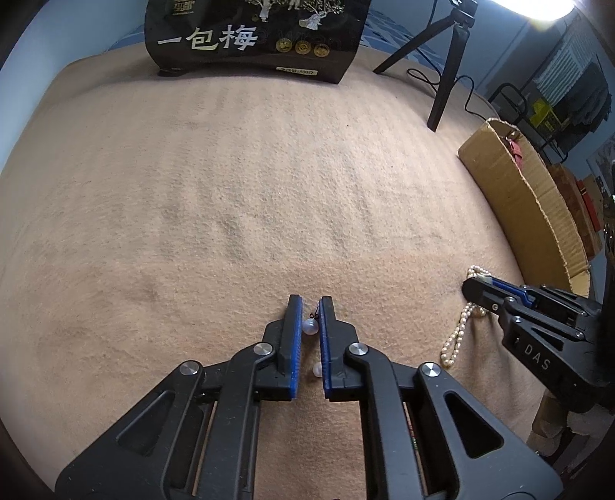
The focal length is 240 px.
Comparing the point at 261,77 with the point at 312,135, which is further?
the point at 261,77

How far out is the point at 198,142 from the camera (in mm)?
156

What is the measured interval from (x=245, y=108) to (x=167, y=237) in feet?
0.433

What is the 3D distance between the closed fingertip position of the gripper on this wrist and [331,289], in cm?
1.6

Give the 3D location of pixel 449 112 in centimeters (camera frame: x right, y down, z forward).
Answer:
(23.2, -21.4, 29.5)

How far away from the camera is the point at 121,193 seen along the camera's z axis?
12.6 cm

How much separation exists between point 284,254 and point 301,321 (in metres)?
0.042

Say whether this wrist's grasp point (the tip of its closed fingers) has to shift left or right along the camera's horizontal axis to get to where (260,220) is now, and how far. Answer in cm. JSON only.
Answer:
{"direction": "left", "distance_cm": 2.9}

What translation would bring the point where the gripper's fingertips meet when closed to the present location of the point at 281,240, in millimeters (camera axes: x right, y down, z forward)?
(-15, -36, 10)

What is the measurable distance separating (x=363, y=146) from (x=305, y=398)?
195 millimetres

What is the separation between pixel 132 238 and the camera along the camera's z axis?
118mm

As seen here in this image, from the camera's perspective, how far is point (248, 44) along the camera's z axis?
0.174 metres

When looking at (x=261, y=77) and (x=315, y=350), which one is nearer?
(x=315, y=350)

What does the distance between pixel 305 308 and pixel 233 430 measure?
0.088 meters

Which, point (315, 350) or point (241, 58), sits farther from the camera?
point (241, 58)

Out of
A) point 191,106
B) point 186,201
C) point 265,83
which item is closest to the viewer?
point 186,201

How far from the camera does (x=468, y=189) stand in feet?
0.689

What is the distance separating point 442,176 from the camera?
205 mm

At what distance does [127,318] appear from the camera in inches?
3.93

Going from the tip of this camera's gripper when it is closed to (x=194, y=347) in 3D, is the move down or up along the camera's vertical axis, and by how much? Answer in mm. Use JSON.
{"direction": "down", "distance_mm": 21}

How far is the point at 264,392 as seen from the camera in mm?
65

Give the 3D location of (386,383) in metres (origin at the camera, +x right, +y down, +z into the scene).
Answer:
(0.024, 0.043, 0.061)

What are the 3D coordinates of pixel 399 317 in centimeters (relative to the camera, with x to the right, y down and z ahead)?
(5.8, 4.8, 13.8)

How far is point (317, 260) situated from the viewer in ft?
0.461

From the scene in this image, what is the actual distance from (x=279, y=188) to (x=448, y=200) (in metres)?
0.156

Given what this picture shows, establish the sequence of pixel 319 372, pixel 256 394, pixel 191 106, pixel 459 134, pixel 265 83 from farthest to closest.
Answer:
pixel 459 134 → pixel 265 83 → pixel 191 106 → pixel 319 372 → pixel 256 394

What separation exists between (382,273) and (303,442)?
0.381 feet
